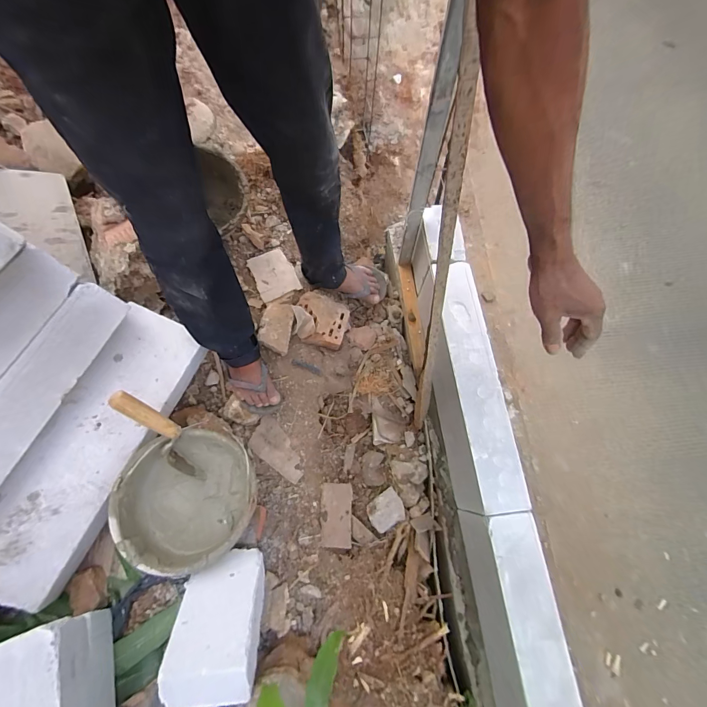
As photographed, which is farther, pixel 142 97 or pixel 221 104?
pixel 221 104

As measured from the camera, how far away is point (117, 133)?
16.11 inches

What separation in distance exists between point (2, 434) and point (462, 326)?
0.923 meters

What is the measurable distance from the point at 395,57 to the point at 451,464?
2.582 meters

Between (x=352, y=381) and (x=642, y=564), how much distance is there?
1.477 meters

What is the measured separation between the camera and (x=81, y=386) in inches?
28.34

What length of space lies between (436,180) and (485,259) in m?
1.117

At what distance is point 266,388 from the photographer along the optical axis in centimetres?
88.6

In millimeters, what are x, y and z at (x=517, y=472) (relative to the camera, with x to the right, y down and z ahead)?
(341, 246, 722)

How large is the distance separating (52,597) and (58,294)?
1.829 ft

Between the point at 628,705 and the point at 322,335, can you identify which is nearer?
the point at 322,335

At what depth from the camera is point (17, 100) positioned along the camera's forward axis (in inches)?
37.17

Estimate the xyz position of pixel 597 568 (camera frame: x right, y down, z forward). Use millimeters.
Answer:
(1004, 883, 1431)

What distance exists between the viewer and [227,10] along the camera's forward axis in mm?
419

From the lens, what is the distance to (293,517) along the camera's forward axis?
2.716 ft

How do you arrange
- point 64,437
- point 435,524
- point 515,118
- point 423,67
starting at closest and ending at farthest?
point 515,118, point 64,437, point 435,524, point 423,67

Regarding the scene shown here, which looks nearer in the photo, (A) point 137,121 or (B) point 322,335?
(A) point 137,121

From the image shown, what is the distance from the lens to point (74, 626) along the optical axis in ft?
1.817

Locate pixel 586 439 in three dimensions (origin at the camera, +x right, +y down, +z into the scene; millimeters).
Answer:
(1097, 405, 1638)

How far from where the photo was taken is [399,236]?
112.3 cm

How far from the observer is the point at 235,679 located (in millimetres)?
509

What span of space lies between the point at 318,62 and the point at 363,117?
1558 mm

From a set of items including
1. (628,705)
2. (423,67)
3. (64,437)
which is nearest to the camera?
(64,437)
